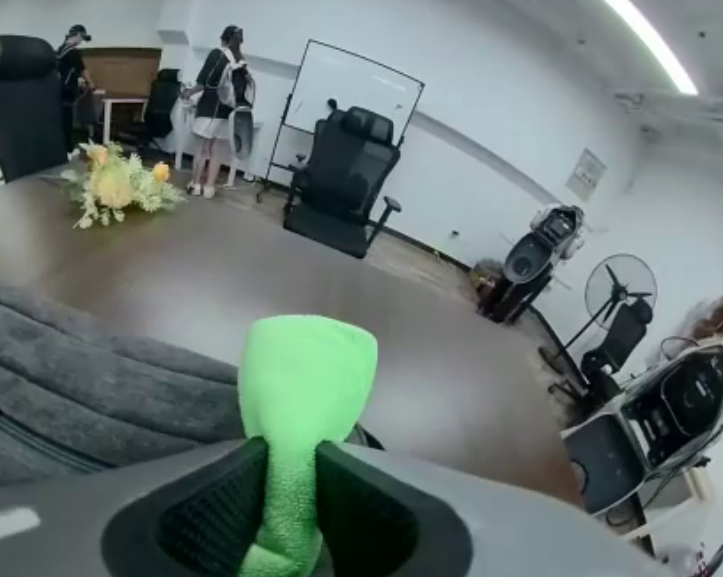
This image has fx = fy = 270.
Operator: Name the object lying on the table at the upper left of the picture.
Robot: It is a bunch of yellow and orange flowers with pale greenery.
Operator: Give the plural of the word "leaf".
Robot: Leaves
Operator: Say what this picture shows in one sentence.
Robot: A gripper holds a bright green cloth by a brown table in a white-walled room with office chairs and people in the background.
Operator: Please compare the cloth at pixel [296, 436] and the point at [172, 384] and say which is nearer to the camera.
Robot: The cloth at pixel [296, 436].
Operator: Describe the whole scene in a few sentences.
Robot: In the foreground, dark gripper jaws pinch a green cloth, with a crumpled dark grey fabric item beside it on a brown tabletop. Beyond the table are black office chairs, a whiteboard on a stand, a large standing fan and some equipment near the right-hand wall. Two people stand at the back left of the room.
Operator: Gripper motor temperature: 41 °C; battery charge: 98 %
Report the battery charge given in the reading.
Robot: 98 %
